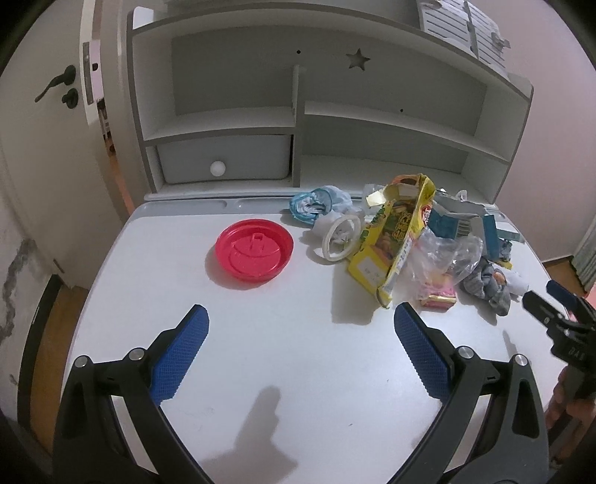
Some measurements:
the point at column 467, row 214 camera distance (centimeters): 23.9
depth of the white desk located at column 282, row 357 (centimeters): 21.3
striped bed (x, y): striped bed not visible
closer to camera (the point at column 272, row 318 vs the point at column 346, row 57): point at column 272, row 318
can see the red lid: yes
